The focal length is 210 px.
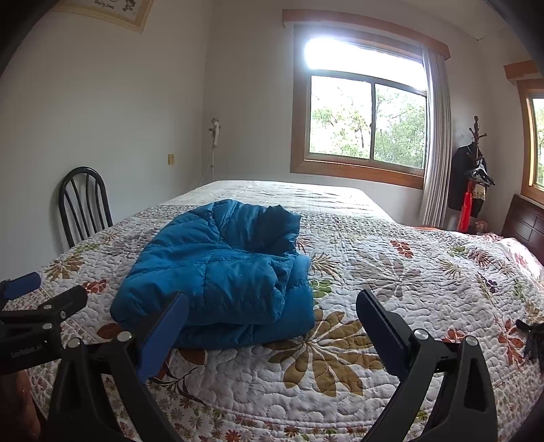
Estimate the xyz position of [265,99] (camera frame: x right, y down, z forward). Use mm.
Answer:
(-70, -1307, 1770)

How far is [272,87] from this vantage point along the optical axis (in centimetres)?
171.7

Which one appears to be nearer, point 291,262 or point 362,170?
point 291,262

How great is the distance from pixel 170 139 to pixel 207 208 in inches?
63.14

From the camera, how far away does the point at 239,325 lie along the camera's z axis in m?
0.204

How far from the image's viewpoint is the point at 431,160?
1569 mm

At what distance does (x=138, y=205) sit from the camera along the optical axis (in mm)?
1303

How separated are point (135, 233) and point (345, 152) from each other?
2028 mm

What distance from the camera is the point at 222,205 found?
0.354 m

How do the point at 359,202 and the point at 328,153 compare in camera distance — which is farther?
the point at 328,153

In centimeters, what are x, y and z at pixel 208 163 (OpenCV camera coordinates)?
(-66.3, -71.4, 203.4)

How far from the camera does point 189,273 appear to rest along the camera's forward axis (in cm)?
19.7

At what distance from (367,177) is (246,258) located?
2.034 metres

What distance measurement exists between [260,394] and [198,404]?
0.062m

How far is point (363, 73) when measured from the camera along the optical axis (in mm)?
1565

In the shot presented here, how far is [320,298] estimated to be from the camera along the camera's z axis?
11.75 inches

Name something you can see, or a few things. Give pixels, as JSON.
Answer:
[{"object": "dark wooden headboard", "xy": [524, 221]}]

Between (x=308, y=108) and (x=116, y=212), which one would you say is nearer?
(x=116, y=212)
